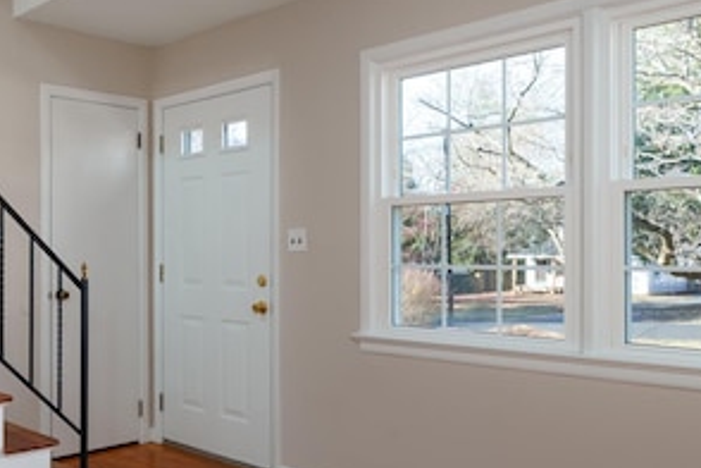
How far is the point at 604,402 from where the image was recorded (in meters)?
2.92

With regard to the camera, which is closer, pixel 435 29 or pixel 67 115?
pixel 435 29

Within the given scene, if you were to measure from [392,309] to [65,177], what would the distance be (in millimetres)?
2034

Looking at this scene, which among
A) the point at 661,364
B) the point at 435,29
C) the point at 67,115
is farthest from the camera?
the point at 67,115

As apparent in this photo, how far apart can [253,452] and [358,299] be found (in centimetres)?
113

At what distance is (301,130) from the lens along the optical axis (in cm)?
387

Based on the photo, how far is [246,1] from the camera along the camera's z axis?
388cm

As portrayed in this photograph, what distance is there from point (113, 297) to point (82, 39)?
1.55 m

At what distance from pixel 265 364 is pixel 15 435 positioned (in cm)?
140

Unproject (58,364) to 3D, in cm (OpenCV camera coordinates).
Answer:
(-167, 74, 399)

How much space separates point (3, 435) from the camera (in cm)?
284

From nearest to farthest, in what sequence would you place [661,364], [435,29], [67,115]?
[661,364] < [435,29] < [67,115]

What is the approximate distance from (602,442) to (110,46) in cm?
340

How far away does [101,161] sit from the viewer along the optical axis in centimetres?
432

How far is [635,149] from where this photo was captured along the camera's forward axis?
3.00 metres

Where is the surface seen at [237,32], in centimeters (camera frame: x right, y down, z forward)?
(-65, -113, 417)

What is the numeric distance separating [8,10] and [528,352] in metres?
3.17

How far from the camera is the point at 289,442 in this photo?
12.7 ft

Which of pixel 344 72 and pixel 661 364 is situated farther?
pixel 344 72

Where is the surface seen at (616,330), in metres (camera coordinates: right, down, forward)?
(0.97, 0.37, 2.99)

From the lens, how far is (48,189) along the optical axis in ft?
13.2

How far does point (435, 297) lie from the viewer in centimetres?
347
